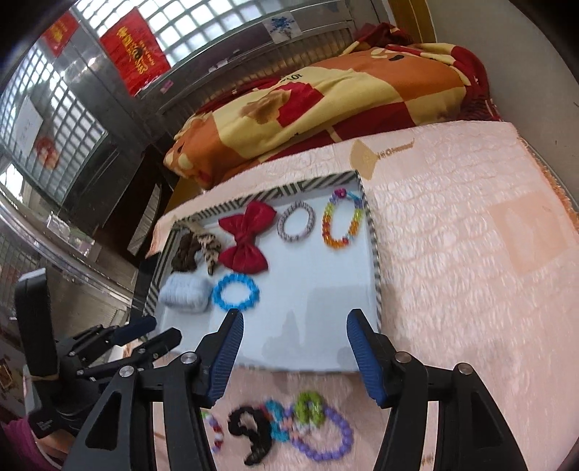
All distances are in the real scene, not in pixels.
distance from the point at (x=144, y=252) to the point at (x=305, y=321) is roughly 51.2 centimetres
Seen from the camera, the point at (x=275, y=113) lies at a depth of 31.1 centimetres.
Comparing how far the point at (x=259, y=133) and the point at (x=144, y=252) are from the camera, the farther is the point at (x=144, y=252).
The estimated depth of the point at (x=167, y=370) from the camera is 6.6 centimetres.
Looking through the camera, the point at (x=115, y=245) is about 41.2 centimetres away.
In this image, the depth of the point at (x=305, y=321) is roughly 22.3 centimetres.
